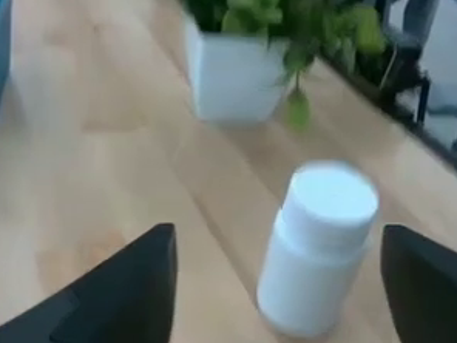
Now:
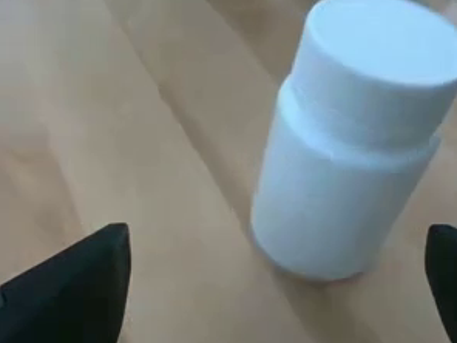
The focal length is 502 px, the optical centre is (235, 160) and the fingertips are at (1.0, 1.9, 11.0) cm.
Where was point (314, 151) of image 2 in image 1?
[295, 254]
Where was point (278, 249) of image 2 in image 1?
[275, 315]
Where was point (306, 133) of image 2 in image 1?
[291, 244]
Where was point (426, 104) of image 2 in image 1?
[355, 230]
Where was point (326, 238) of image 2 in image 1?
[304, 309]
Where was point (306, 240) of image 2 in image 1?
[292, 309]
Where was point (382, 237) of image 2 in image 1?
[337, 308]
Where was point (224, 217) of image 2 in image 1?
[240, 294]
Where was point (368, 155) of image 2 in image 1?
[325, 258]
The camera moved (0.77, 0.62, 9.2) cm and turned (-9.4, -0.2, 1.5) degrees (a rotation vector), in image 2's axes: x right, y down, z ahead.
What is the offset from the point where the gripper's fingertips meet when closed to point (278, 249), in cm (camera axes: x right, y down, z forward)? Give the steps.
Same point in image 1: (275, 315)
Lens distortion: small
Corrected for the turn = (275, 315) rotated by (9.4, 0.2, -1.5) degrees = (278, 227)
Shift in y = 227 - 249 = -22 px
Pixels from centre = 227 - 160 = 67 px
Depth = (focal length * move down - pixels from centre * move ahead) / shift = (502 * 0.62 - 67 * 9.2) / (-22) = (311.24 - 616.4) / (-22) = -305.16 / (-22) = 13.9 cm
Right of the camera = (x - centre x) * depth / focal length = (278 - 235) * 13.9 / 502 = 1.2 cm
Down from the camera = (y - centre y) * depth / focal length = (249 - 160) * 13.9 / 502 = 2.5 cm
Offset = (right, down, depth) - fingertips = (1.2, 2.5, 13.9) - (1.0, 1.9, 11.0) = (0.2, 0.6, 2.9) cm
Between the fingers? no
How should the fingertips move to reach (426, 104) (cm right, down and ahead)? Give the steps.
Same point in image 1: (355, 230)
Lens distortion: small
Corrected for the turn = (355, 230) rotated by (9.4, 0.2, -1.5) degrees = (357, 144)
Shift in x = 357 - 426 = -69 px
Pixels from centre = 357 - 235 = 122 px
Depth = (focal length * move right - pixels from centre * move ahead) / shift = (502 * 0.77 - 122 * 9.2) / (-69) = (386.54 - 1122.4) / (-69) = -735.86 / (-69) = 10.7 cm
Right of the camera = (x - centre x) * depth / focal length = (426 - 235) * 10.7 / 502 = 4.1 cm
Down from the camera = (y - centre y) * depth / focal length = (104 - 160) * 10.7 / 502 = -1.2 cm
Offset = (right, down, depth) - fingertips = (4.1, -1.2, 10.7) - (1.0, 1.9, 11.0) = (3.1, -3.1, -0.3) cm
Between the fingers? no
